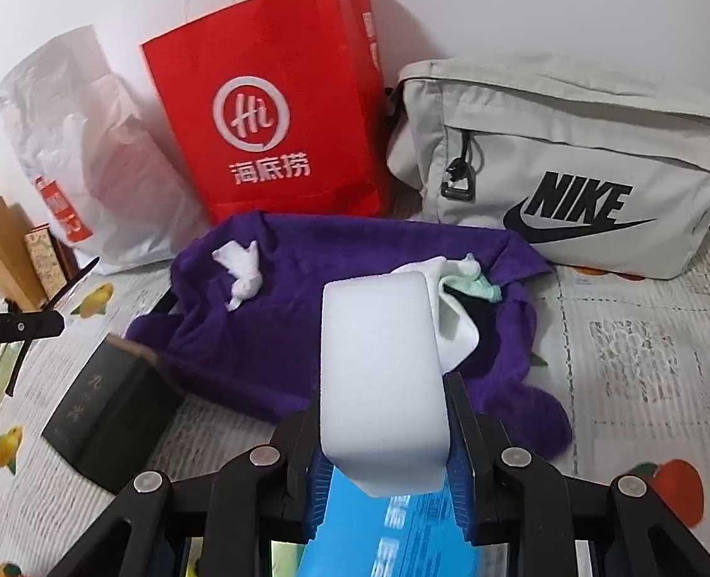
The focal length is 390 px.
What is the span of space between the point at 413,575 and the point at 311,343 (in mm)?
213

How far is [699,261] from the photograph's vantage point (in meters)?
0.30

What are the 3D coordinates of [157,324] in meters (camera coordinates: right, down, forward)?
(-0.196, 0.035, 0.350)

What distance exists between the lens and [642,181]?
25.5 centimetres

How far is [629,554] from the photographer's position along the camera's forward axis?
1.63 inches

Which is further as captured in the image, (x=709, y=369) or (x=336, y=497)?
(x=709, y=369)

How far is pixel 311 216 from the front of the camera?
41.2 centimetres

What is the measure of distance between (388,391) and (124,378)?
0.859ft

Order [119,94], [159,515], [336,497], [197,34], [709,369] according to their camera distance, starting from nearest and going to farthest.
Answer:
[159,515]
[336,497]
[709,369]
[197,34]
[119,94]

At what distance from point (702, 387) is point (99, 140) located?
2.091 feet

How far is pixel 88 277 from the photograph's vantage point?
0.51 meters

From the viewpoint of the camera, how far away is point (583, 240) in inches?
11.91

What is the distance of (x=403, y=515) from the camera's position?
16.3cm

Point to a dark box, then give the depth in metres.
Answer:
(110,415), 0.241 metres

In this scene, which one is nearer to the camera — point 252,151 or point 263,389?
point 263,389

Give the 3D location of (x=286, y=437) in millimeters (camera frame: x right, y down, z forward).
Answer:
(-17, 35, 88)

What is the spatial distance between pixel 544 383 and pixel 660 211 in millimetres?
187

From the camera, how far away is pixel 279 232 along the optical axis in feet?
1.41
